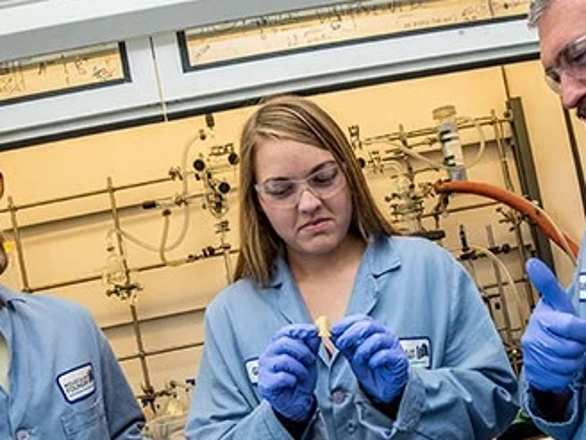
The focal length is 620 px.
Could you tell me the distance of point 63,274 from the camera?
3.30m

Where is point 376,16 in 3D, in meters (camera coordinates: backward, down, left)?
(-1.82, -0.57, -0.24)

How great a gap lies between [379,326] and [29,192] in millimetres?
2757

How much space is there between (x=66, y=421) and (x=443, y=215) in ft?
8.35

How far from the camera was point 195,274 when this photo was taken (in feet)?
11.1

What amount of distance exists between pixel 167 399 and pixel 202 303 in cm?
57

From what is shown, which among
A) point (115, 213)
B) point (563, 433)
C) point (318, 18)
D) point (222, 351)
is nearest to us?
point (563, 433)

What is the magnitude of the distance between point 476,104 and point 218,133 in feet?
4.79

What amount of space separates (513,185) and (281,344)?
2658 millimetres

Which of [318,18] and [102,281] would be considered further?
[102,281]

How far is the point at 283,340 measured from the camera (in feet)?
3.53

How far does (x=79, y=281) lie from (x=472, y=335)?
7.91 ft

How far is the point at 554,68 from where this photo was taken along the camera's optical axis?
108 cm

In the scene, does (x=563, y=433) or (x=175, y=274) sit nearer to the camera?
(x=563, y=433)

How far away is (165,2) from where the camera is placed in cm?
164

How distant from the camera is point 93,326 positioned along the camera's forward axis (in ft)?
4.64

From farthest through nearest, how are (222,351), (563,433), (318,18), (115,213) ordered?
1. (115,213)
2. (318,18)
3. (222,351)
4. (563,433)

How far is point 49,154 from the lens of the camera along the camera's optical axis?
337 cm

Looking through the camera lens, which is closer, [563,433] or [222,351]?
[563,433]

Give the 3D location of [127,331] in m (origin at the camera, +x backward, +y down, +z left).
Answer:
(-3.31, 0.60, 0.88)

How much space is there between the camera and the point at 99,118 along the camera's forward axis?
179 centimetres

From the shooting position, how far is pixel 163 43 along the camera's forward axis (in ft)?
5.82

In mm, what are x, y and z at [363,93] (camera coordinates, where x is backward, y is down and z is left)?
(-3489, -682, -390)
